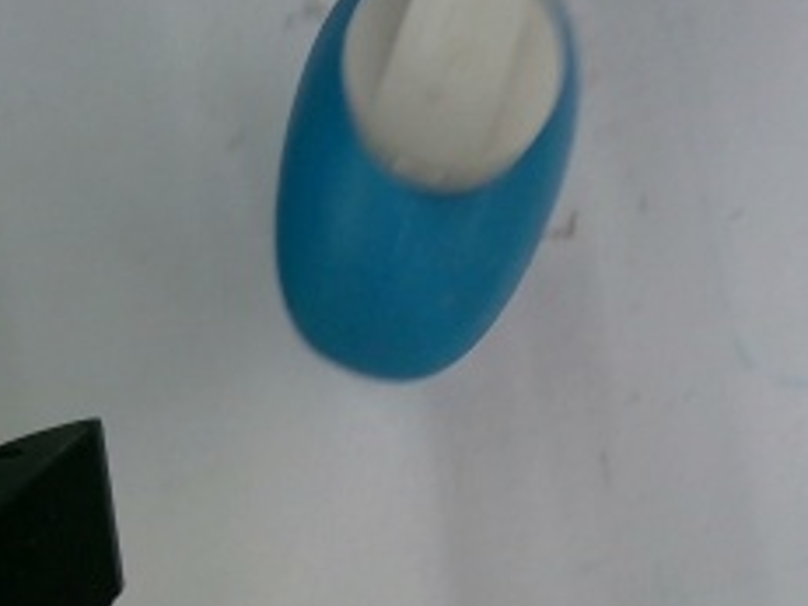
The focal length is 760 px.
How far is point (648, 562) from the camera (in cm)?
30.8
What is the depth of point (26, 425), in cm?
29.1
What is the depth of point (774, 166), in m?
0.301
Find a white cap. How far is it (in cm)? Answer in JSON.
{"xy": [452, 64], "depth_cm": 10.3}
